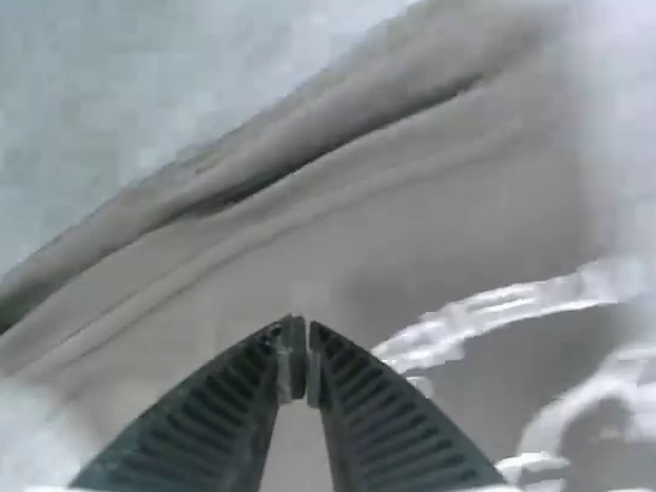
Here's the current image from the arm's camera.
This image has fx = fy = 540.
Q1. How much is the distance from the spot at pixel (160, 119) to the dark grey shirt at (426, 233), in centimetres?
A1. ~8 cm

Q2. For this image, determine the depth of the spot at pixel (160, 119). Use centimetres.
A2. ~15 cm

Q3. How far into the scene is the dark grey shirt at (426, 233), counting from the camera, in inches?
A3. ~6 in

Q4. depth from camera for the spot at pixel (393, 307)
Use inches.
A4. ~7 in

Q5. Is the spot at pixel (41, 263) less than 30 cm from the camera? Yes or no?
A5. yes

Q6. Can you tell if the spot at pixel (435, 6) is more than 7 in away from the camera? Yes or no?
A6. no

